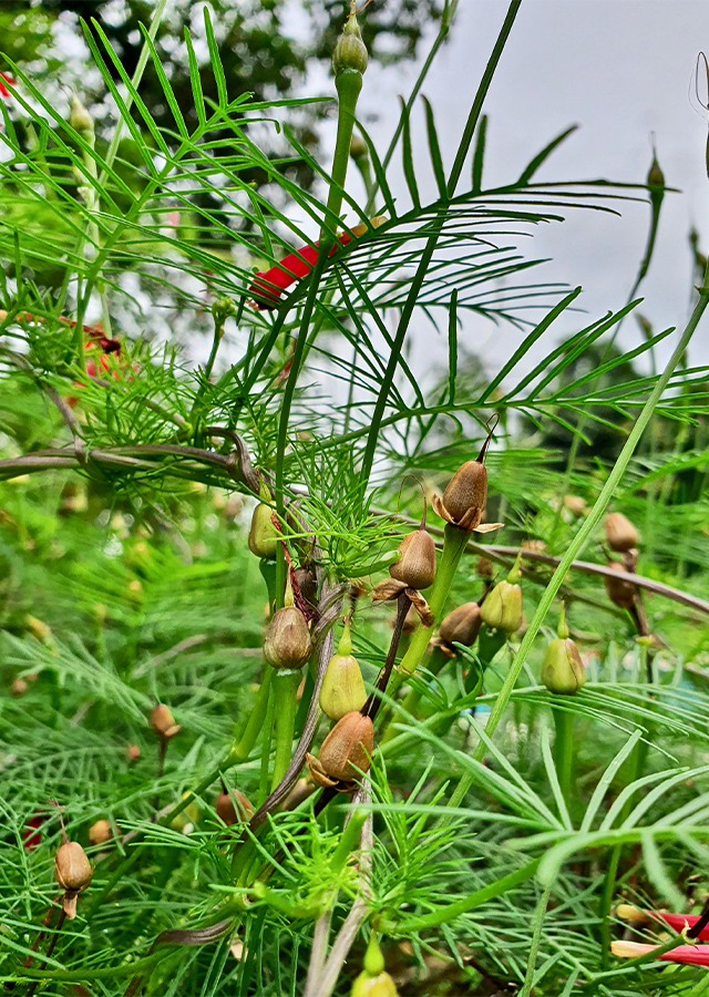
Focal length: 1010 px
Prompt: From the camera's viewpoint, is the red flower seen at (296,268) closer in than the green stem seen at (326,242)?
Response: nope

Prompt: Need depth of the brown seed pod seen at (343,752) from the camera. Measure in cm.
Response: 13.1 cm

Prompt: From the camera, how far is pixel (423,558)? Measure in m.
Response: 0.146 m

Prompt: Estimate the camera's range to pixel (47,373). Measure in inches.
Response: 9.2 in

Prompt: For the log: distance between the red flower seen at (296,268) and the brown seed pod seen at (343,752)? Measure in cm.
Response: 8.4 cm

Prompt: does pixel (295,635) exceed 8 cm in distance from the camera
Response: yep

